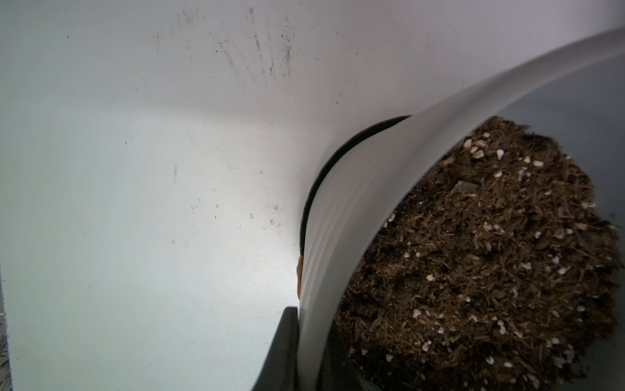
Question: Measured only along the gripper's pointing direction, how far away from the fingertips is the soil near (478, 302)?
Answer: 2.4cm

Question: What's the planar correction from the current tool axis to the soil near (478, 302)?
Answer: right: 9.8cm / down: 2.2cm

